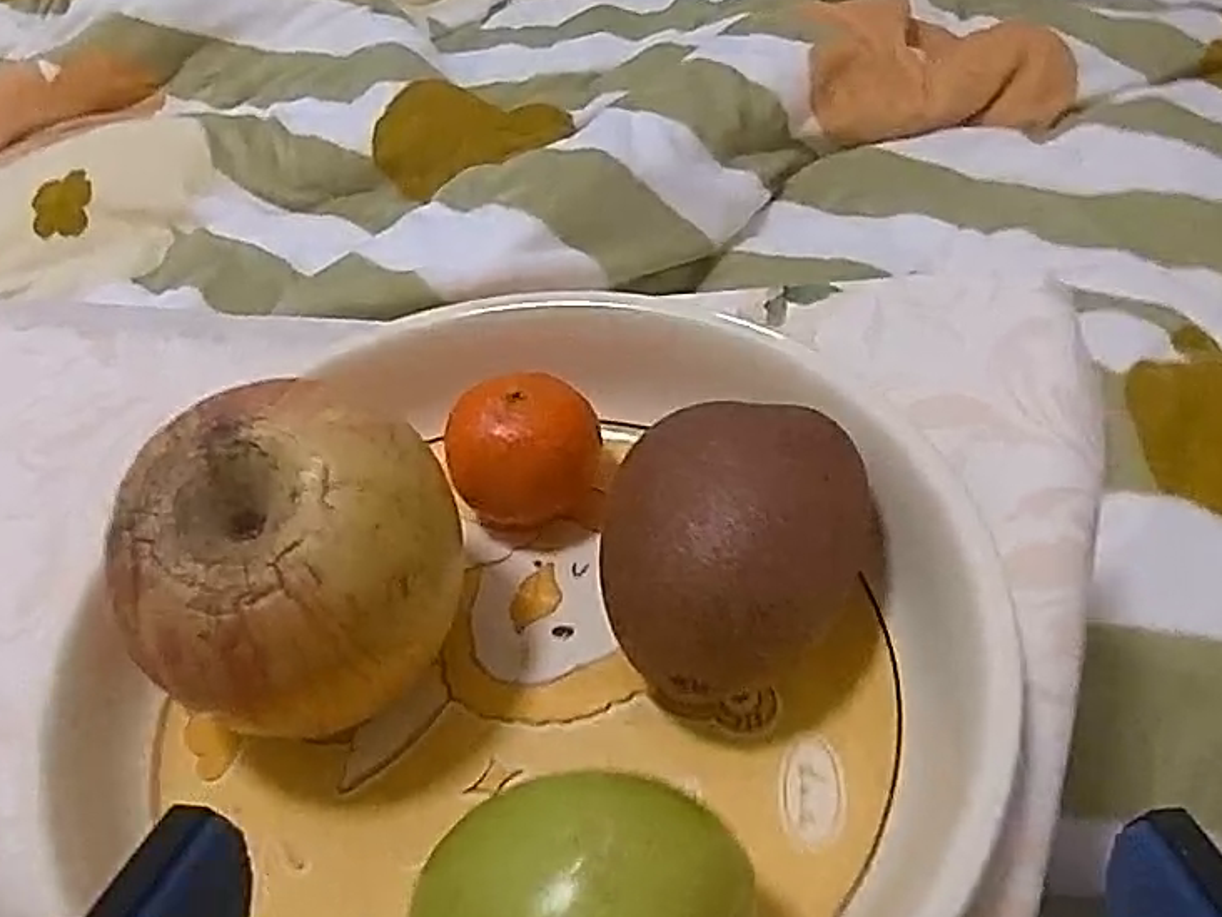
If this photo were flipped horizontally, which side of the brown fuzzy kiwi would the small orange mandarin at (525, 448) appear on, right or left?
right
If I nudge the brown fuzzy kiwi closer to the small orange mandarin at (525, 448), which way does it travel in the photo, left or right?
left
